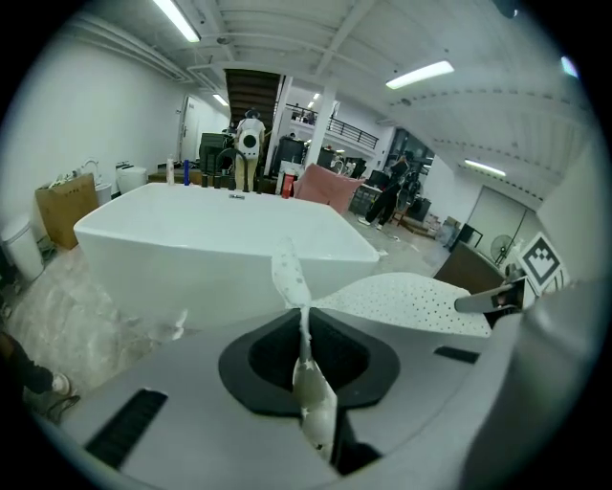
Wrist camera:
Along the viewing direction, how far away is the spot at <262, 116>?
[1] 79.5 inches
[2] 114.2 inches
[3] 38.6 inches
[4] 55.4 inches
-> 2
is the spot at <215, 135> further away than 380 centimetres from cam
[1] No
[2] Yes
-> 1
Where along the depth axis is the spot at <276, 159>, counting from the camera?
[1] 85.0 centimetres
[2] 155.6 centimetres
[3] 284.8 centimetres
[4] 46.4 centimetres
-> 3
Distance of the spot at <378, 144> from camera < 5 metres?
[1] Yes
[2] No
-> 2
